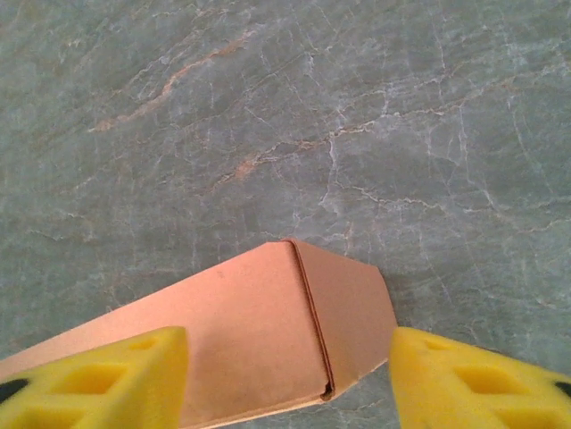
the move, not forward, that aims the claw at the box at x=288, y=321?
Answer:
Left: 0.0 inches; up: 0.3 inches
